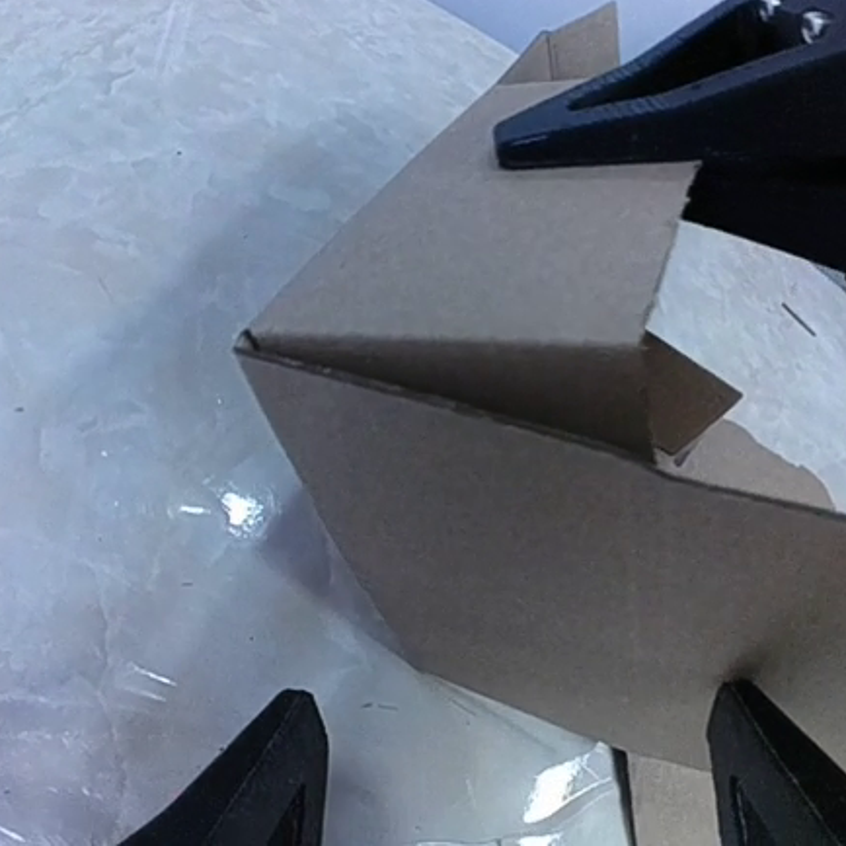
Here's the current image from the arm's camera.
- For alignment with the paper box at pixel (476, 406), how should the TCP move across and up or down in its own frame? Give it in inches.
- 0.2 inches left, 1.8 inches up.
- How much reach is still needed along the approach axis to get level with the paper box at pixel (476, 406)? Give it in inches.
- 0.5 inches forward.
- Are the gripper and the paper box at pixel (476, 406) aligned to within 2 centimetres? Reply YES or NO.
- NO
